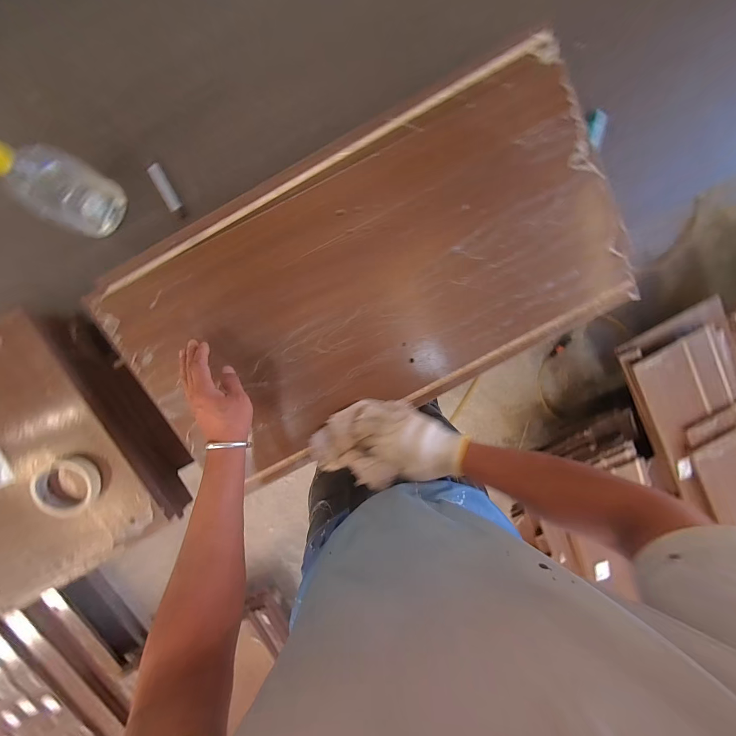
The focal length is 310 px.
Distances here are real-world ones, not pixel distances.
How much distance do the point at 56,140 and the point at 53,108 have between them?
0.05 meters

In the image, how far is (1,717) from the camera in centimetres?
111.8

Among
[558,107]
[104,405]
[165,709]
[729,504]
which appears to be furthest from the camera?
[729,504]

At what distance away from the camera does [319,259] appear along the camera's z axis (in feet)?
1.64

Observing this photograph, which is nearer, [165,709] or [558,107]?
[165,709]

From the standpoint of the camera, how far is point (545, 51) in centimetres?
47.6

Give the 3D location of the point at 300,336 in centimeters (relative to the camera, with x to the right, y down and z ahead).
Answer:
(-11.2, -5.2, 51.5)

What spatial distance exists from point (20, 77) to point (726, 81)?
1.92 metres

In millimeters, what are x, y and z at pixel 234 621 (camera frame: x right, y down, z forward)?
(-152, 288, 352)

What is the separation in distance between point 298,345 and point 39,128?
591 millimetres

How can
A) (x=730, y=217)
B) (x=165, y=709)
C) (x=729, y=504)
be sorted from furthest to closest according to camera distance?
(x=730, y=217) > (x=729, y=504) > (x=165, y=709)

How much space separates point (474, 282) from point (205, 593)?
1.834ft

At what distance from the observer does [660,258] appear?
126.8 cm

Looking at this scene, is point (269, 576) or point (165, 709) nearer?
point (165, 709)

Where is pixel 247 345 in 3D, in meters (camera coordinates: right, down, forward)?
(-0.197, -0.037, 0.506)

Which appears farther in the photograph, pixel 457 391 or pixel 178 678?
pixel 457 391

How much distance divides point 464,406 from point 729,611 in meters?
1.13

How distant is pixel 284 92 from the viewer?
0.57m

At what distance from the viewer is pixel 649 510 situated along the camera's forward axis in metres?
0.30

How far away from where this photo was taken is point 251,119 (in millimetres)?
571

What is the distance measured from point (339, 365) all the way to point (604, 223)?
50.0 cm

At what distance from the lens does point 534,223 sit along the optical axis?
510mm

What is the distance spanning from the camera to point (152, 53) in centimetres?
52.3
